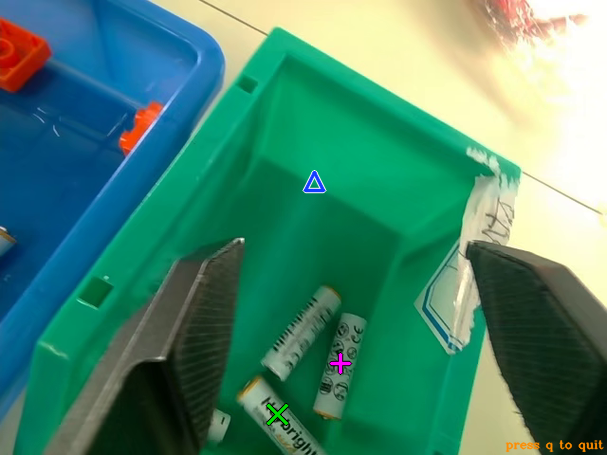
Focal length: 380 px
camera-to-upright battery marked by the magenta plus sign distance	188 millimetres
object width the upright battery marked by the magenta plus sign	14 millimetres
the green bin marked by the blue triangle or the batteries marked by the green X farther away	The green bin
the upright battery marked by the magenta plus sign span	52 millimetres
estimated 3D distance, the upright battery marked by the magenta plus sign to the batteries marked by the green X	39 millimetres
